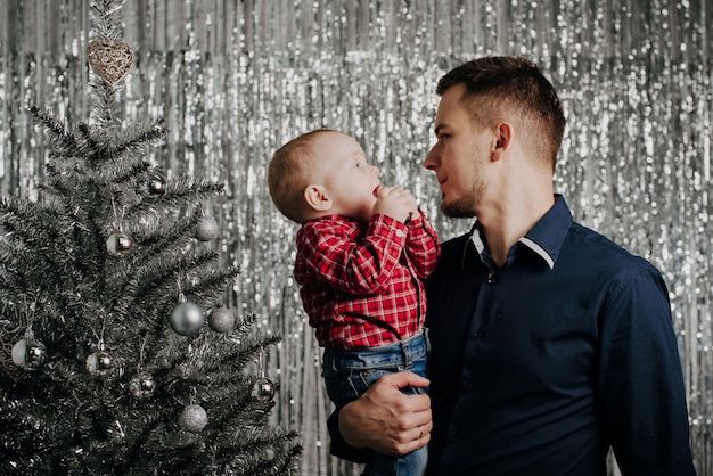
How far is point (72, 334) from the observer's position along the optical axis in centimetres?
144

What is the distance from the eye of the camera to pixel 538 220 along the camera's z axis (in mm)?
1517

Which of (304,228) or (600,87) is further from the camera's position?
(600,87)

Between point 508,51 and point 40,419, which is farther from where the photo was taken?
point 508,51

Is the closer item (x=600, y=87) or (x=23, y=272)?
(x=23, y=272)

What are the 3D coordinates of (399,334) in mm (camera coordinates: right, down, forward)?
(78, 177, 1458)

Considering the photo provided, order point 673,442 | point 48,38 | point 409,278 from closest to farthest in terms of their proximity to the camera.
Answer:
point 673,442 → point 409,278 → point 48,38

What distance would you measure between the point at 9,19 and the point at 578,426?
235cm

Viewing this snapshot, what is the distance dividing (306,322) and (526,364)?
4.79 feet

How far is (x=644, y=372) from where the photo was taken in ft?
4.27

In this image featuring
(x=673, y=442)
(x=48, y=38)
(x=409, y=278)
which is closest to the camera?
(x=673, y=442)

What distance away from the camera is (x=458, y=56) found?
9.36 ft

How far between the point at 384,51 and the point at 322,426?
1.33 metres

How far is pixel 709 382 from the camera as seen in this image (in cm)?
290

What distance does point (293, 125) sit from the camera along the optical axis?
275cm

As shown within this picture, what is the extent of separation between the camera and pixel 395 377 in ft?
4.60

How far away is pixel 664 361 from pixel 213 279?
848mm

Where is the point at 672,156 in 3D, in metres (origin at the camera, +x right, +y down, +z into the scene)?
(1.17, -0.30, 2.94)

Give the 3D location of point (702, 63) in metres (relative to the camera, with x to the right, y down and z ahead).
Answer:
(1.30, -0.66, 2.98)

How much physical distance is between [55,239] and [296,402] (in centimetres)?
149

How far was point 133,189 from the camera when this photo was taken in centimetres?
150

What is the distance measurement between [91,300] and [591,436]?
0.91 metres

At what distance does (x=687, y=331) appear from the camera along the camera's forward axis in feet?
9.56
